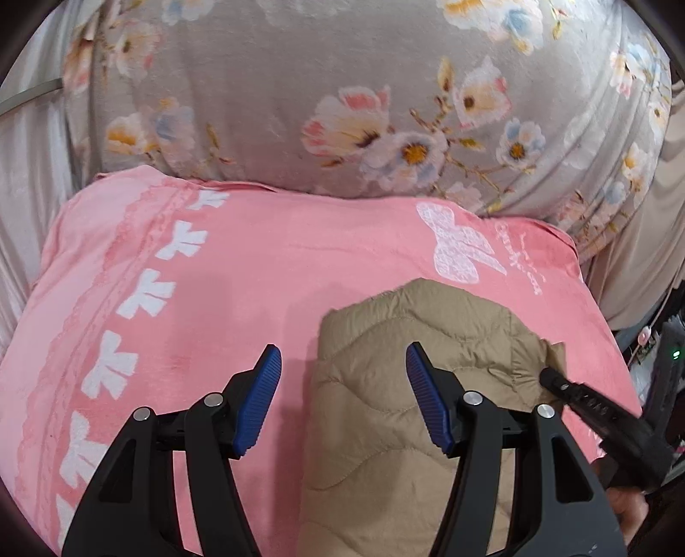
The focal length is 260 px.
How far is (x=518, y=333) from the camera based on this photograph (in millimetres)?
215

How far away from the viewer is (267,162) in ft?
1.852

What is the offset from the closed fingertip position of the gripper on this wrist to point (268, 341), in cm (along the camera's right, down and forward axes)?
(-10.4, 5.5, 22.4)

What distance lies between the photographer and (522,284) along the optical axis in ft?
1.728

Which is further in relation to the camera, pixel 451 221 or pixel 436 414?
pixel 451 221

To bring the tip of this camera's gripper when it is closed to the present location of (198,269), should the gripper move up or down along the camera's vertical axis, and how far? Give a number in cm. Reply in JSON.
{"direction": "up", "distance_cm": 5.0}

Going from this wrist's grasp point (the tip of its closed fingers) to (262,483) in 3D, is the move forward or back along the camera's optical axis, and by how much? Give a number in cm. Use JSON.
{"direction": "forward", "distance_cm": 8.2}

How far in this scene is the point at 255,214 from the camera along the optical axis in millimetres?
550

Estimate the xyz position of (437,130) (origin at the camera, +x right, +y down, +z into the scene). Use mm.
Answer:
(218, -339, 509)

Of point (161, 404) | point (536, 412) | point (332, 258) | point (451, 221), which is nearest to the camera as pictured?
point (536, 412)

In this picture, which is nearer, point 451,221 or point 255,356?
point 255,356

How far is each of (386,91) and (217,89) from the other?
1.147 feet

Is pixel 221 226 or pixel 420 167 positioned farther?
pixel 420 167

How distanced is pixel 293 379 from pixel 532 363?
0.923 ft

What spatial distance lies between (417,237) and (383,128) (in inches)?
10.02

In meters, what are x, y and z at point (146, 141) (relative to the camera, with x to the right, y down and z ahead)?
(-0.507, -0.355, 0.472)

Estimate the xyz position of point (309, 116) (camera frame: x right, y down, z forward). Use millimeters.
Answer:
(-67, -328, 460)

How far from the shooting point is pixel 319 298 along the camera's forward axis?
42.6cm

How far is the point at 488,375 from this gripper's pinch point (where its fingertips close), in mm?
158

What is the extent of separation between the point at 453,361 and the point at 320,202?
0.519m

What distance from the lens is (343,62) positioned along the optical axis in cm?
36.8

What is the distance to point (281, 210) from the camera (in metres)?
0.574

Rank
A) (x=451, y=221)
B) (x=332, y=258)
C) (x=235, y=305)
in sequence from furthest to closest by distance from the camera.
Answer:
(x=451, y=221), (x=332, y=258), (x=235, y=305)

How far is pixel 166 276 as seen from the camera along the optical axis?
405 mm

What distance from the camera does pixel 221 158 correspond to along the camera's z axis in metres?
0.556

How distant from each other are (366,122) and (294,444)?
0.570m

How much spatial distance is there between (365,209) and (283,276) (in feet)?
0.951
